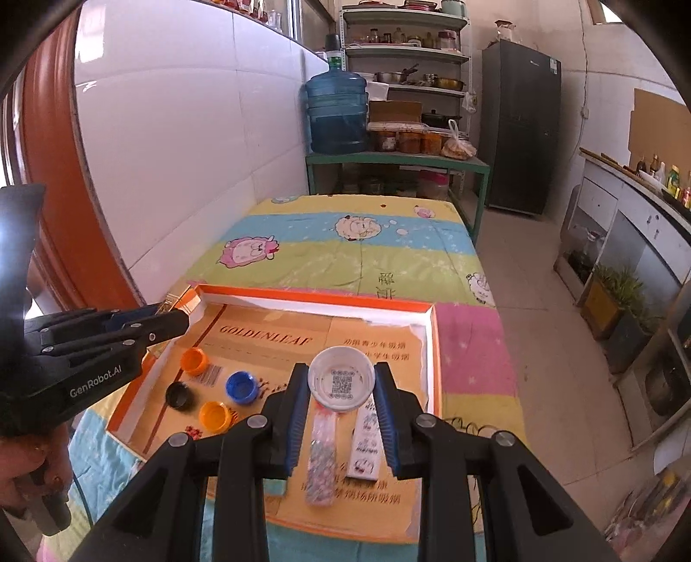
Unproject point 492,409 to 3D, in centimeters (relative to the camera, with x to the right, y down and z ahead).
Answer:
(14.3, 10.2, 21.0)

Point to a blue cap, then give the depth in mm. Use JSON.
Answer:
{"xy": [242, 386], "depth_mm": 231}

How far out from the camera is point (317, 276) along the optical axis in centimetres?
37.3

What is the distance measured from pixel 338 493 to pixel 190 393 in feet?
0.557

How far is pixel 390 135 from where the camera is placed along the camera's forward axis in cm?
98.3

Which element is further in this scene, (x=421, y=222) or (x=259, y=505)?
(x=421, y=222)

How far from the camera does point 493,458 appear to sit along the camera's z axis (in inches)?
2.35

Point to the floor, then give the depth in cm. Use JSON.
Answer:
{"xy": [531, 303], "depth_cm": 104.2}

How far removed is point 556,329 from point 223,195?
1344 mm

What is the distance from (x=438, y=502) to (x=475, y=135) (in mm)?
2447

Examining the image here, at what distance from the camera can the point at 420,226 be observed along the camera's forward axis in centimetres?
48.4

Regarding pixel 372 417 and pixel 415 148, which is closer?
pixel 372 417

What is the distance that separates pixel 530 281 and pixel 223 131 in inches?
58.07

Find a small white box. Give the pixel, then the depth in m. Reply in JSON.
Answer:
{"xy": [367, 441], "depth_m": 0.189}

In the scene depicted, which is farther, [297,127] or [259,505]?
[297,127]

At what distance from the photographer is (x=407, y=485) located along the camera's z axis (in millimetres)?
168

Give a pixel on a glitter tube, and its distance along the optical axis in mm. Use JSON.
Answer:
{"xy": [322, 454], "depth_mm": 175}

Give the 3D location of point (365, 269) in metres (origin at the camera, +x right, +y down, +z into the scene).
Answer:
(0.032, -0.047, 0.383)

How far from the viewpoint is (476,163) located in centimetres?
93.4

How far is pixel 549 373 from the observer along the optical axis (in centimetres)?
76.2

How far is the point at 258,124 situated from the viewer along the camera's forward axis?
1.971 ft

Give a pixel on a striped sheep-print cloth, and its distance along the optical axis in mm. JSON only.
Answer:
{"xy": [346, 255], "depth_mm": 411}

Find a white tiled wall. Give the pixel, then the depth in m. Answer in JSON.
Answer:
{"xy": [194, 151], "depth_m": 0.392}
